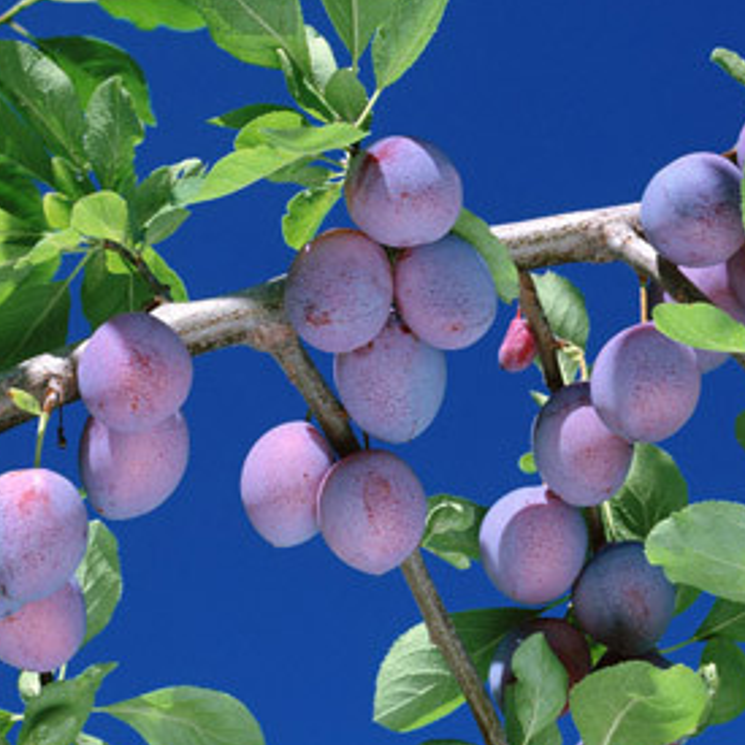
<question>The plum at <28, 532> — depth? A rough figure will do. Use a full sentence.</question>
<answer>The plum at <28, 532> is at a depth of 66 centimetres.</answer>
